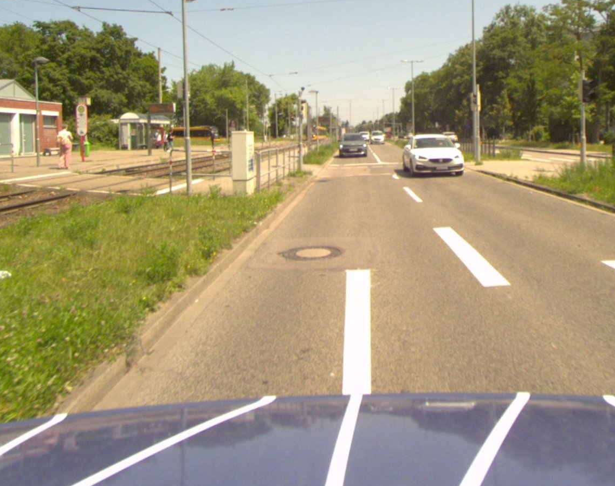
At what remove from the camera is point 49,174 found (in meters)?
18.9

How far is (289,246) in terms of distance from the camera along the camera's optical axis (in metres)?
7.56

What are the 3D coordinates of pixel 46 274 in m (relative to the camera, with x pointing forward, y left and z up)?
(5.15, 2.45, -0.25)

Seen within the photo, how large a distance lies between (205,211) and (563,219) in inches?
239

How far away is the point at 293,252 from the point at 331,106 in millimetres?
42992

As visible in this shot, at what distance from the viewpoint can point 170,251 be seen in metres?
6.23

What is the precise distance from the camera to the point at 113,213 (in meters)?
8.31

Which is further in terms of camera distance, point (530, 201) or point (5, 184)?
point (5, 184)

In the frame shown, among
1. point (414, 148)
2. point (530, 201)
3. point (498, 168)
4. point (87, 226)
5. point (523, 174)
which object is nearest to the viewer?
point (87, 226)

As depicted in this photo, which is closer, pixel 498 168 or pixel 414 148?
pixel 498 168

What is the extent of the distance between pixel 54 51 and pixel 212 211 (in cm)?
6110

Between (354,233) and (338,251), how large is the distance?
1188 mm

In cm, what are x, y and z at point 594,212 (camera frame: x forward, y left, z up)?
(806, -494, 50)

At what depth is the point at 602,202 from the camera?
8372mm

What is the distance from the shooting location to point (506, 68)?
60.6m

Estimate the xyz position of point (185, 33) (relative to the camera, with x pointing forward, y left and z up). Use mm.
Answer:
(10465, 2649, 4584)

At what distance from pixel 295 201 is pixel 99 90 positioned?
54.0m

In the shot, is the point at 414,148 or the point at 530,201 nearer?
the point at 530,201

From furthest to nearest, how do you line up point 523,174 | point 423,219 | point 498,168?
point 498,168 > point 523,174 > point 423,219

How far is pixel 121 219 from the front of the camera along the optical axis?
25.5 feet

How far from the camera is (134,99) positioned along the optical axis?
66972mm

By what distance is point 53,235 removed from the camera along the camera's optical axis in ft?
22.3

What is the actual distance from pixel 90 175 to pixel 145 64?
6101cm
